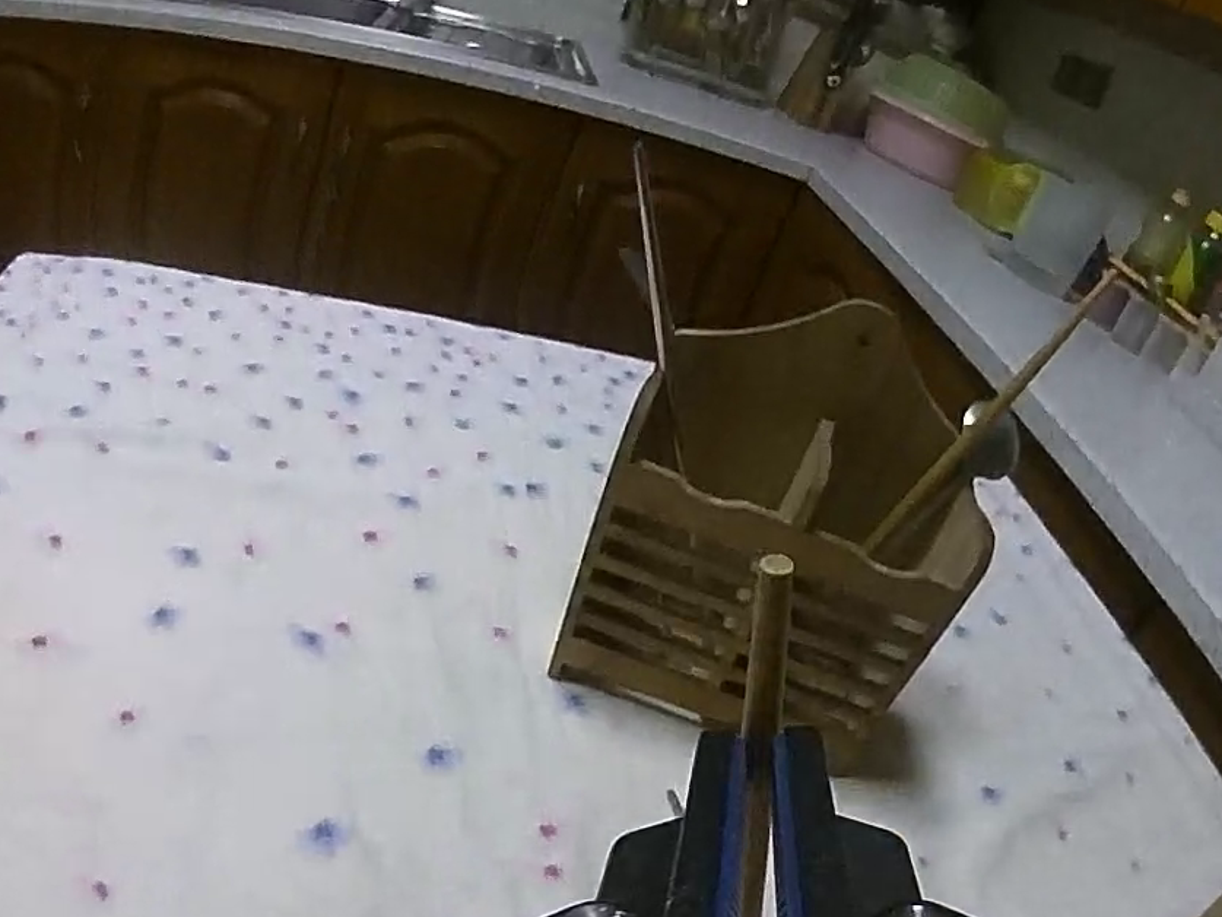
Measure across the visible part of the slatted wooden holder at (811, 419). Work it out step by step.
True size ≈ 14.6 cm
Opposite edges: (614, 459), (983, 574)
Size in pixels = √((983 − 614)² + (574 − 459)²) = 387 px
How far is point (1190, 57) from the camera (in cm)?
131.1
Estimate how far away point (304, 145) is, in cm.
108.9
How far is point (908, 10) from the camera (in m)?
1.732
